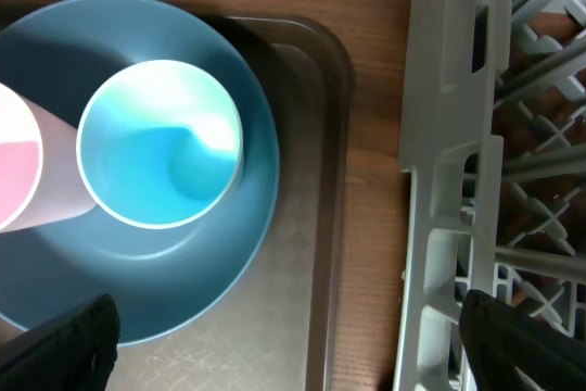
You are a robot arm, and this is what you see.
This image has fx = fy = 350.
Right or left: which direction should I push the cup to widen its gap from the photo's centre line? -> left
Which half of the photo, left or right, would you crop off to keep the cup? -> right
